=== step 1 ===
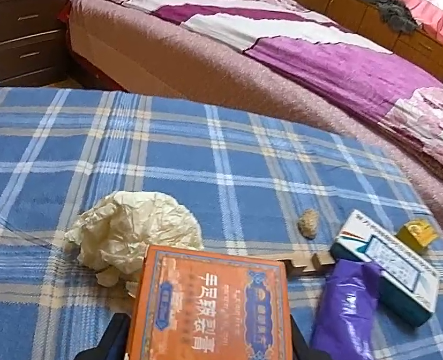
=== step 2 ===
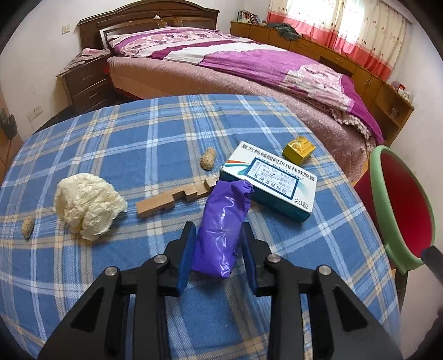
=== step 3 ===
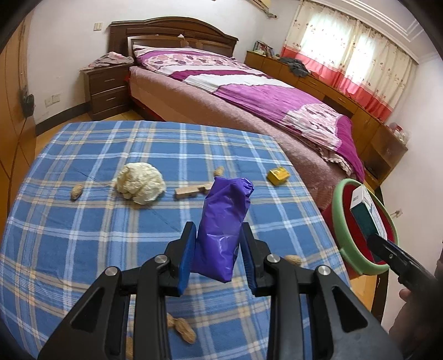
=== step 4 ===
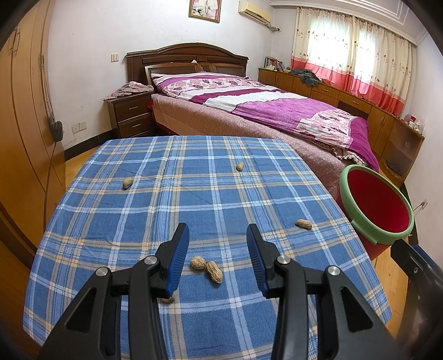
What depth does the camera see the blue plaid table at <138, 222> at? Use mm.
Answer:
231
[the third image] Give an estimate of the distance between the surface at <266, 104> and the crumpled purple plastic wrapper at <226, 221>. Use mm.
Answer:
828
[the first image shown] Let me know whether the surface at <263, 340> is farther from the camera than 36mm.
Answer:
Yes.
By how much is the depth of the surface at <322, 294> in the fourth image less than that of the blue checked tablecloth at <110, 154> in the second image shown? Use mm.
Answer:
111
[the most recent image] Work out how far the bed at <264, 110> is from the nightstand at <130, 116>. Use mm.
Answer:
1271
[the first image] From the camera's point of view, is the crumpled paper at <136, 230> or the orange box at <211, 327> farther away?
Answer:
crumpled paper
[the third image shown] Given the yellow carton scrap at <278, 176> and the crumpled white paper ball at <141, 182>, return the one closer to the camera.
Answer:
crumpled white paper ball
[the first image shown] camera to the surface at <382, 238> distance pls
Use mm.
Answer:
220
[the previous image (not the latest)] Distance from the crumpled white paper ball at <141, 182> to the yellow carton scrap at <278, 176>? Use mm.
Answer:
230
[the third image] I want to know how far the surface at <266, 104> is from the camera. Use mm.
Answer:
782
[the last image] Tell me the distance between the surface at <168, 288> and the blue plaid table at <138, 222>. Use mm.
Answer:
197
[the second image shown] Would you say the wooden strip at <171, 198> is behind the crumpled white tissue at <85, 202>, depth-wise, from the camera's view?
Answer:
Yes.
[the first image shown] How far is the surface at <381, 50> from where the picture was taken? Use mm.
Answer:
1761
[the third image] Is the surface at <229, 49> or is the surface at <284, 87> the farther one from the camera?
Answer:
surface at <229, 49>
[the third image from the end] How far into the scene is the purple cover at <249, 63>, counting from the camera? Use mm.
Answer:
620
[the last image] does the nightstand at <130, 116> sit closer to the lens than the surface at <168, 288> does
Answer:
No.
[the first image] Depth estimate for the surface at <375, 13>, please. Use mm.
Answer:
2538
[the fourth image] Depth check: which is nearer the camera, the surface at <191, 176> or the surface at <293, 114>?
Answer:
surface at <191, 176>
